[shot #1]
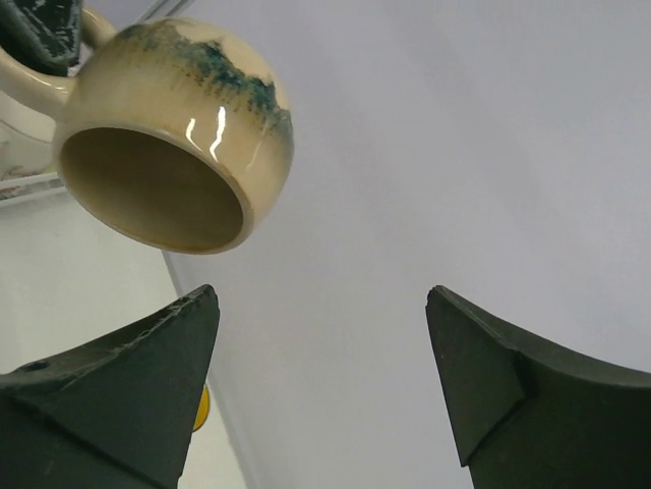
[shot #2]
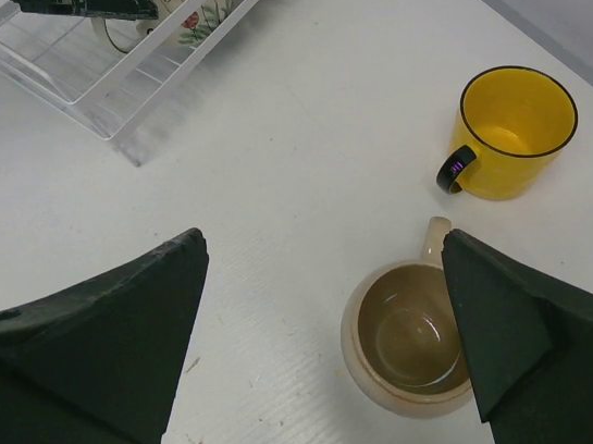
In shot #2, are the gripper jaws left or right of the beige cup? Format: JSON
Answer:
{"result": "left"}
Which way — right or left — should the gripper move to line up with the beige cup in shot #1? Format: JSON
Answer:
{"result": "left"}
